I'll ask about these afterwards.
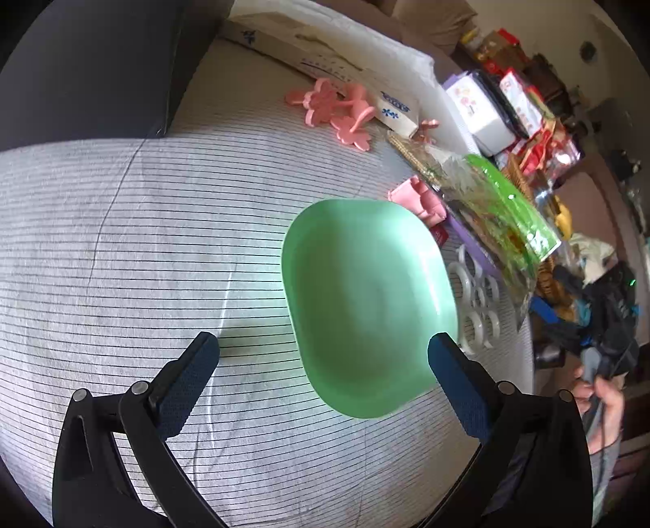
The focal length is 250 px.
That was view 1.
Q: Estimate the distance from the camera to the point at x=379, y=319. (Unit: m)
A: 0.158
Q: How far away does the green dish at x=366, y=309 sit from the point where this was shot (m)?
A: 0.156
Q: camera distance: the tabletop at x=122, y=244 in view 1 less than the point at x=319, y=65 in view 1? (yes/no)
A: Yes
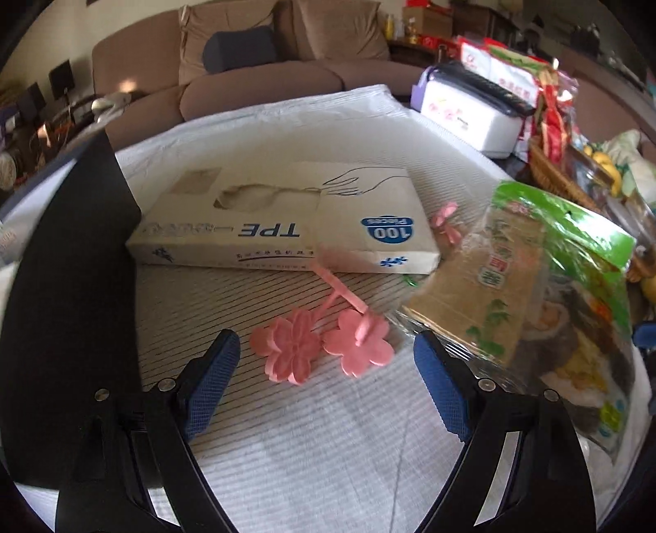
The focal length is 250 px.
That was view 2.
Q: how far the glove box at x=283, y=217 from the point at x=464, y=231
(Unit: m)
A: 0.175
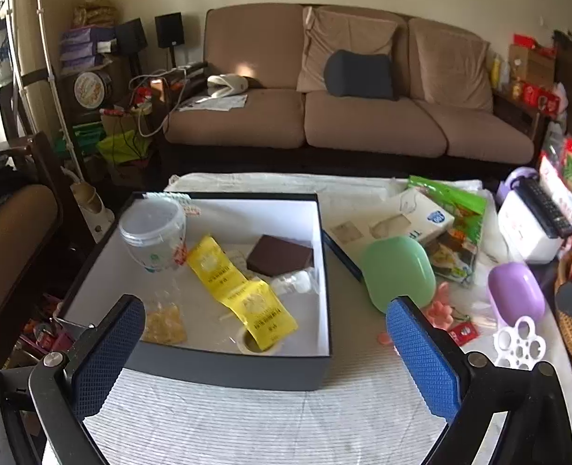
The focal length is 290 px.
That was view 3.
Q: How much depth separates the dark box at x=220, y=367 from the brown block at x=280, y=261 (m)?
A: 0.198
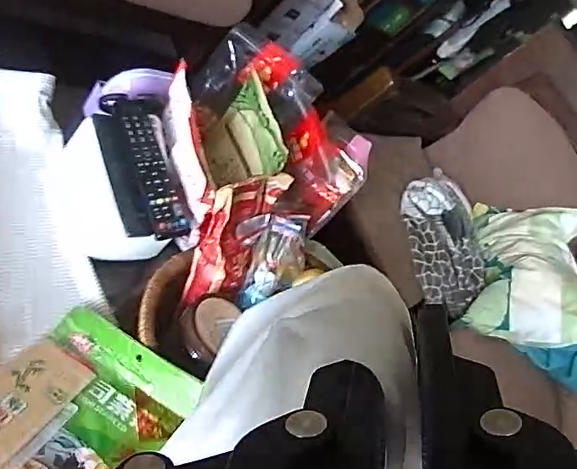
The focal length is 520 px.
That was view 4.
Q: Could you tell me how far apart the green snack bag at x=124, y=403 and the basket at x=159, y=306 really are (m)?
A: 0.126
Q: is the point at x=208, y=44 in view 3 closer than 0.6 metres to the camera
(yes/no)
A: No
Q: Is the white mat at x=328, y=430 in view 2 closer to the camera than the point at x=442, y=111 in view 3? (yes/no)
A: Yes
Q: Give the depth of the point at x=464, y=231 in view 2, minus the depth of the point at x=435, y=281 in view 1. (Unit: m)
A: 0.049
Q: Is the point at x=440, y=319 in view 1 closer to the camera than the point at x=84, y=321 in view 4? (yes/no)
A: Yes
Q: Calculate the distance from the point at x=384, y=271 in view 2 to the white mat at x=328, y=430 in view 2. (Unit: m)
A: 0.115
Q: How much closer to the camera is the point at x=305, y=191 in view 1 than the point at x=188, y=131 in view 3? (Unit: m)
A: 0.957
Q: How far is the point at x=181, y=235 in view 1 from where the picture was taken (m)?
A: 0.120
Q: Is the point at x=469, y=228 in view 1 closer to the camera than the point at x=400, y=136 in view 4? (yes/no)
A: Yes
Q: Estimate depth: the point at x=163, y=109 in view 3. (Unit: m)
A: 1.128
